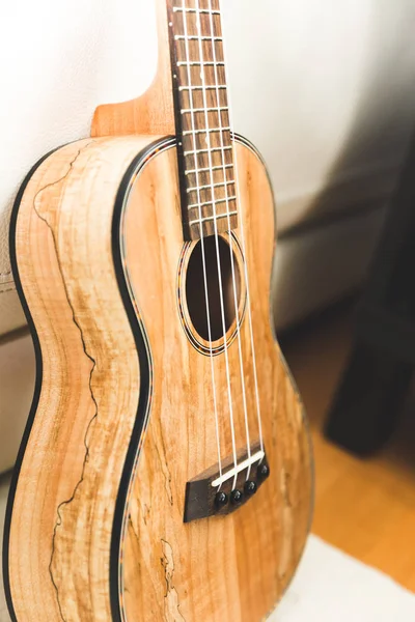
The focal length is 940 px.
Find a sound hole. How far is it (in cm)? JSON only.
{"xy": [212, 287], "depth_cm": 59.0}
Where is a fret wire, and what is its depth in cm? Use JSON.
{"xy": [213, 218], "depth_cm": 55.8}
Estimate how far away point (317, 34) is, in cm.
72.2
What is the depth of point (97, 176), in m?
0.516
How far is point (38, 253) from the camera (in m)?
0.530
